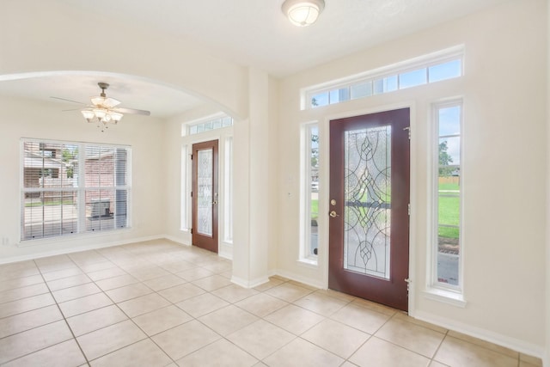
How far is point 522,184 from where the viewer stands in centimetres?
228

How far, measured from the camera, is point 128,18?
255 cm

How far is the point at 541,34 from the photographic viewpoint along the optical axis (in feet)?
7.20

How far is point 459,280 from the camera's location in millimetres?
2670

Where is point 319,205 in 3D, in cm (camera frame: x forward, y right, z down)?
(365, 58, 29)

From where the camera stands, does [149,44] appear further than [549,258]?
Yes

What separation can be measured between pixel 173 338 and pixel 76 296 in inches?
66.2

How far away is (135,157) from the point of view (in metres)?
6.19

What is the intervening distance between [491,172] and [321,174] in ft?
5.69

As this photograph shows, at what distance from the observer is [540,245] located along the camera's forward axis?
86.7 inches

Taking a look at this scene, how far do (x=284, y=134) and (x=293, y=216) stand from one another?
1.16 meters

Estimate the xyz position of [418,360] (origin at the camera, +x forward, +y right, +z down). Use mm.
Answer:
(2160, 1107, 1362)

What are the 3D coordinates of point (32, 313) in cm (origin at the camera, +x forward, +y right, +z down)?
(289, -250, 134)

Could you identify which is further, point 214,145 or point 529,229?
point 214,145

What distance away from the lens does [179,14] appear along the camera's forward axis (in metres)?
2.52

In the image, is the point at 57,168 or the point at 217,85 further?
the point at 57,168

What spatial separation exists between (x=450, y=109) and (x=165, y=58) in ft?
9.50

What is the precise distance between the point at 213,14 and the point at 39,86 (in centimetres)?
336

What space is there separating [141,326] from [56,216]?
3.88m

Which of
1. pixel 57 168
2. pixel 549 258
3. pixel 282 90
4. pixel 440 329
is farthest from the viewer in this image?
pixel 57 168

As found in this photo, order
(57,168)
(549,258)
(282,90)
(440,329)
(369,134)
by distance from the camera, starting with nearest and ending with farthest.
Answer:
1. (549,258)
2. (440,329)
3. (369,134)
4. (282,90)
5. (57,168)

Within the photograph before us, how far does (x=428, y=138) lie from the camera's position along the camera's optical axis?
9.06ft

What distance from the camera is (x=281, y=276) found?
4.06 meters
